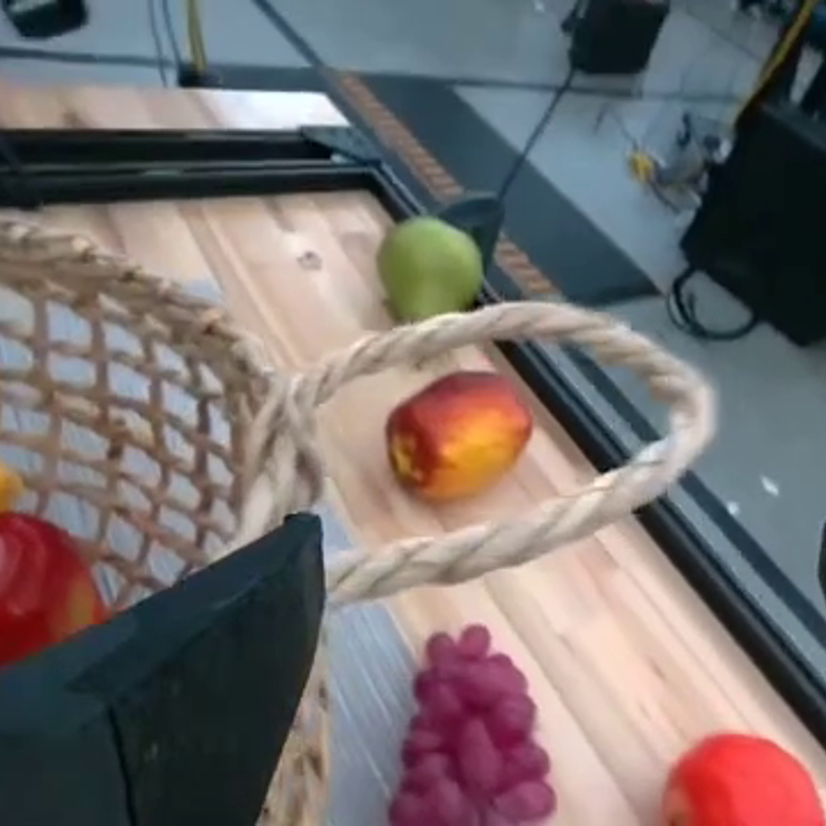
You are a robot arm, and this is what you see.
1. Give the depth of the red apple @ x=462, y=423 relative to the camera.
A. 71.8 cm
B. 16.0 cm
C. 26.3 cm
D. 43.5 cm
D
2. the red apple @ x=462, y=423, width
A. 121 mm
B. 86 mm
B
